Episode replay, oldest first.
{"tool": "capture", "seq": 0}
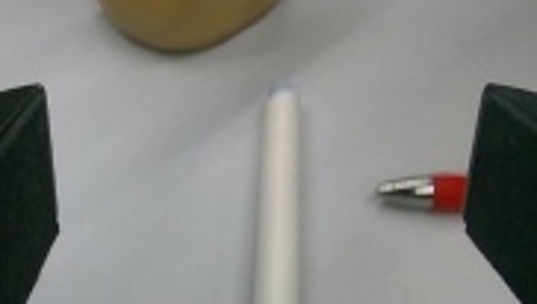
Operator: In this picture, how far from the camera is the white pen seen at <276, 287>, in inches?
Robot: 7.1 inches
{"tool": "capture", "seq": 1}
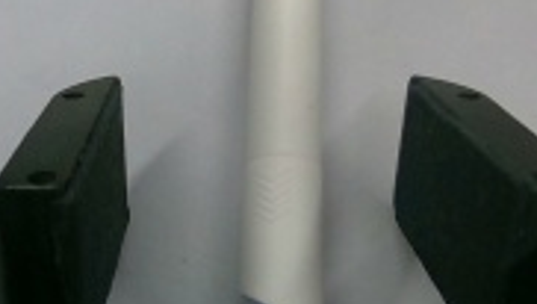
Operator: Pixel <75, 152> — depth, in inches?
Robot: 2.9 inches
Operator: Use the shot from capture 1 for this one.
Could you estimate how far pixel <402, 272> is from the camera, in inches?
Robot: 4.1 inches
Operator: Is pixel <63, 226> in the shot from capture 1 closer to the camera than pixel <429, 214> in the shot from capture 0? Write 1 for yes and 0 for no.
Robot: 1
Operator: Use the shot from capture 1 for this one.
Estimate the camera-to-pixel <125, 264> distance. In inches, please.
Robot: 4.0 inches
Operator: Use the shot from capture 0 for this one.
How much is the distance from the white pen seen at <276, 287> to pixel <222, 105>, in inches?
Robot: 3.2 inches
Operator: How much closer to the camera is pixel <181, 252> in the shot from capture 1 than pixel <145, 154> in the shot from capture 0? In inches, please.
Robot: 4.6 inches
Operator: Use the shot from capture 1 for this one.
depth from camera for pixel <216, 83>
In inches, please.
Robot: 4.7 inches
